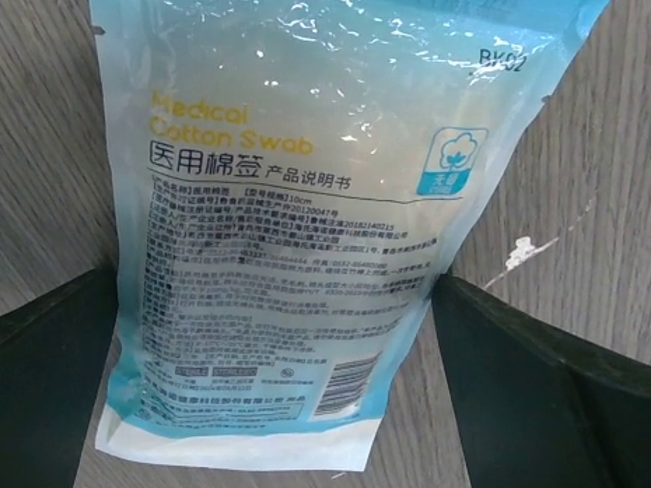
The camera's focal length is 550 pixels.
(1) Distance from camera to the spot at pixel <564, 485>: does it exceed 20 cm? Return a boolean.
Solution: false
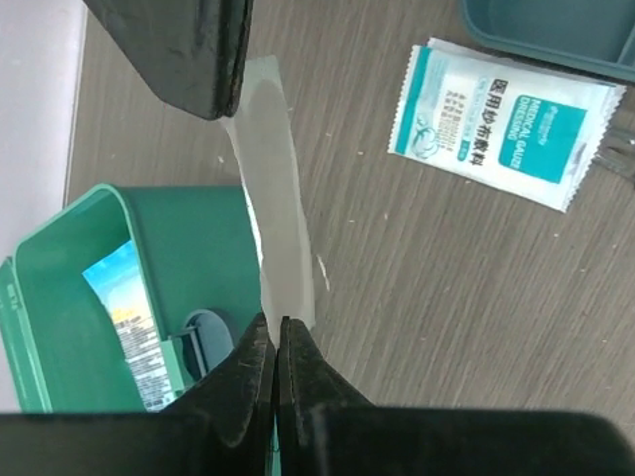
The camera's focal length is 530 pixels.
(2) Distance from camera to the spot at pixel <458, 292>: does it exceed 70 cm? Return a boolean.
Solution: false
